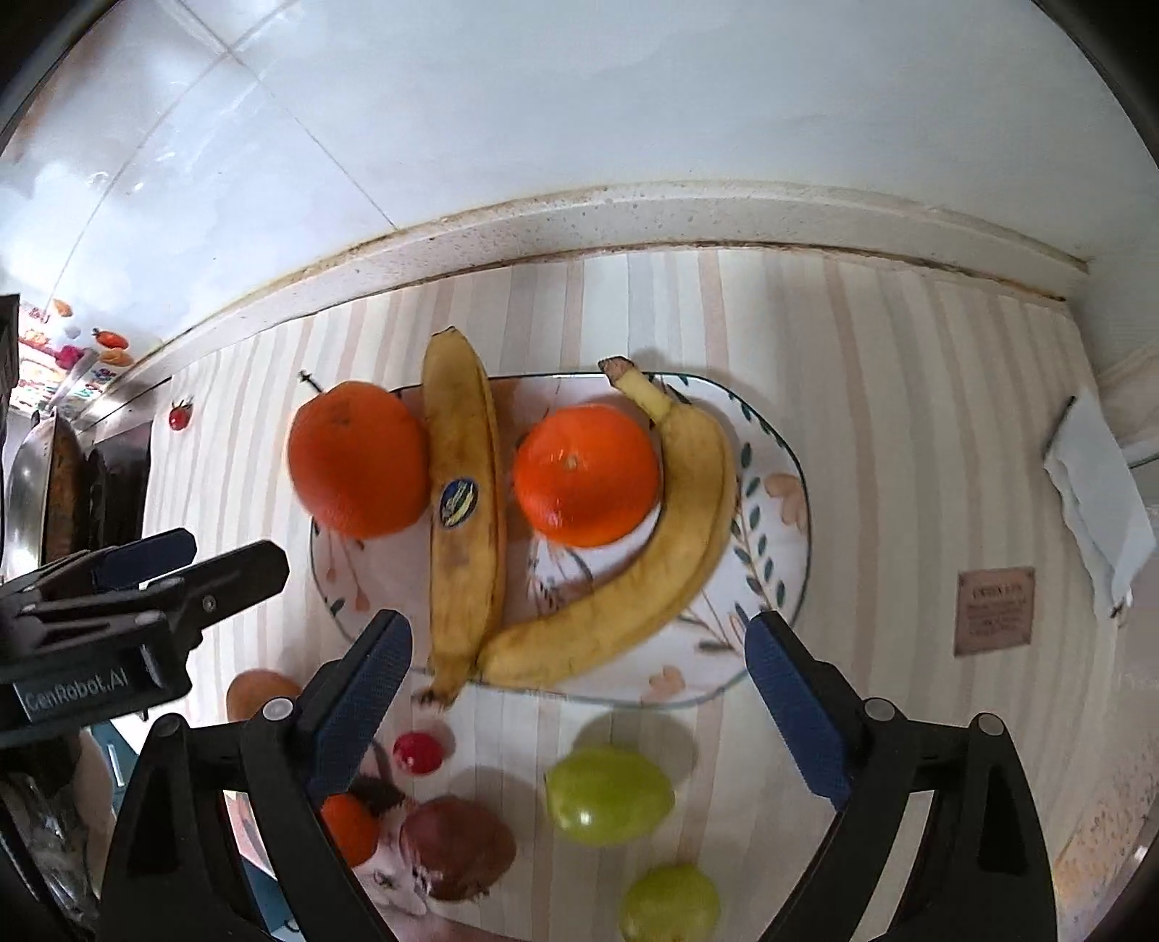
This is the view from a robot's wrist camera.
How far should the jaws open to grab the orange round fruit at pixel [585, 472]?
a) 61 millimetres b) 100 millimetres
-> a
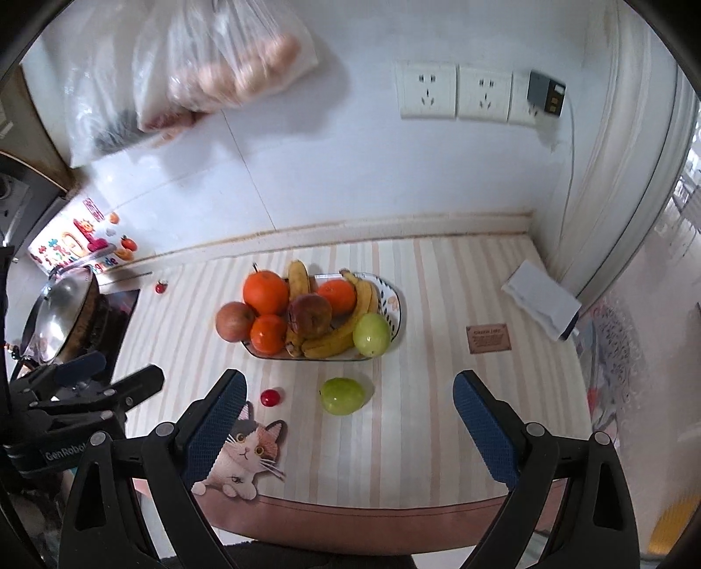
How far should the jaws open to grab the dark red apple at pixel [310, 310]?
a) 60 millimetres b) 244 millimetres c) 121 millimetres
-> a
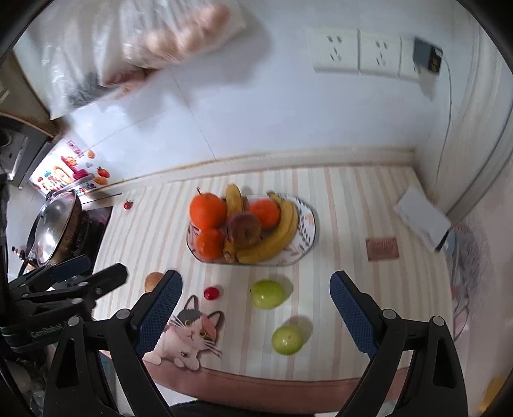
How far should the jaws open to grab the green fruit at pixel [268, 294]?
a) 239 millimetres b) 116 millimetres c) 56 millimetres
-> c
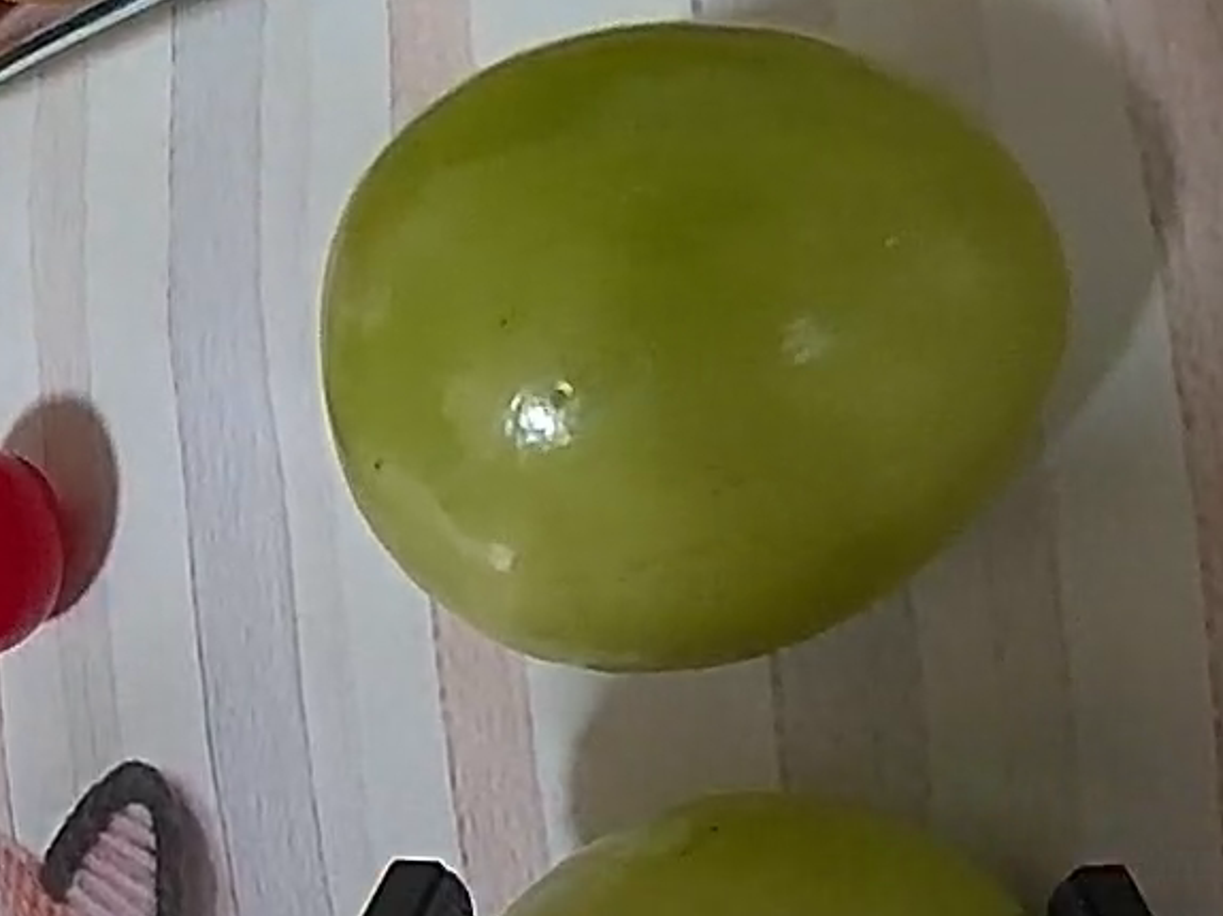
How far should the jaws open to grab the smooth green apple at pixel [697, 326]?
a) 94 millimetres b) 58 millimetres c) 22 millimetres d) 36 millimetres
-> b
